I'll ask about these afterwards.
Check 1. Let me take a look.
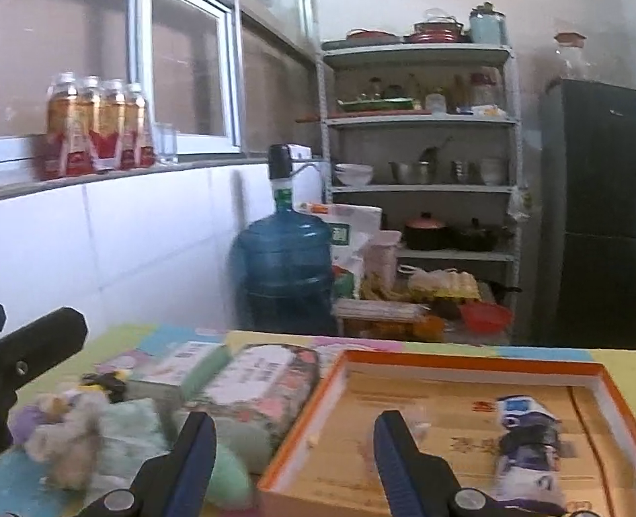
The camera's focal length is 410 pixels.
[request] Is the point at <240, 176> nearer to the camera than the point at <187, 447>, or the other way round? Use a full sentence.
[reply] Out of the point at <187, 447> and the point at <240, 176>, closest to the camera is the point at <187, 447>.
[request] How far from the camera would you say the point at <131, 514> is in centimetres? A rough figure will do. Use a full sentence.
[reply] The depth of the point at <131, 514> is 6 centimeters.
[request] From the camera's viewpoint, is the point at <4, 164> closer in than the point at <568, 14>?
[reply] yes
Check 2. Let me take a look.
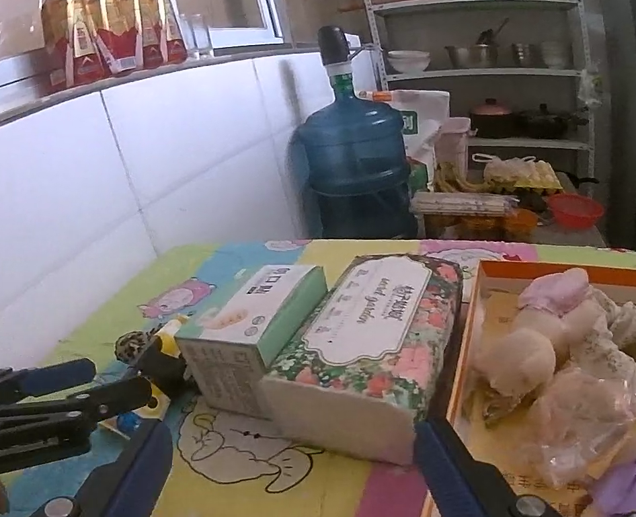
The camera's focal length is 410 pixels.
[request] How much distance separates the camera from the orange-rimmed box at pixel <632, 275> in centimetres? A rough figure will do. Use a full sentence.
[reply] The distance from the camera to the orange-rimmed box at pixel <632, 275> is 26 centimeters.
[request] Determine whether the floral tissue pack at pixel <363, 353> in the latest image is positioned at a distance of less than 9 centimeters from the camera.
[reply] no
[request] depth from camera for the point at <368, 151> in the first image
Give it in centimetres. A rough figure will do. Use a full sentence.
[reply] The depth of the point at <368, 151> in the first image is 234 centimeters.
